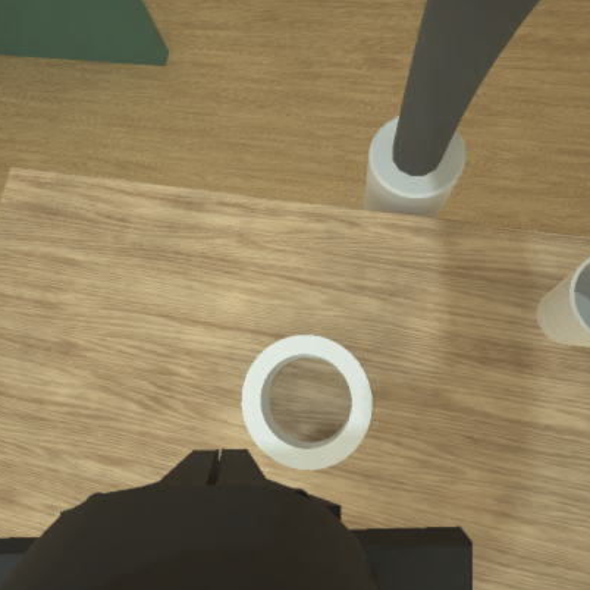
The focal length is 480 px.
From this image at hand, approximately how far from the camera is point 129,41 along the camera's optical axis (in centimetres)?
125.0

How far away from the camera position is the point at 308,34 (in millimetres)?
1314

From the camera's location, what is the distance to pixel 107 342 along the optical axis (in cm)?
48.2

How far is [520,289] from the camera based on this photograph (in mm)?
453

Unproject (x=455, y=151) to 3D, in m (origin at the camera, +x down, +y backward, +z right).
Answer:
(-0.136, -0.461, 0.151)

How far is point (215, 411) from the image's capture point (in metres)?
0.460

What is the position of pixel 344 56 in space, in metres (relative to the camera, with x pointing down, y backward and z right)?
(-0.648, -1.290, 0.132)

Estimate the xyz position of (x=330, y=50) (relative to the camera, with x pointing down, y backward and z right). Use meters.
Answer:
(-0.670, -1.297, 0.098)

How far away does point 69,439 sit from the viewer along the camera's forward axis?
46.9cm

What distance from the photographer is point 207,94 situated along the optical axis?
131.2 centimetres

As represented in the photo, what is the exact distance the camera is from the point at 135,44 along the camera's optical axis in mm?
1259

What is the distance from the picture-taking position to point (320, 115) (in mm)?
1266
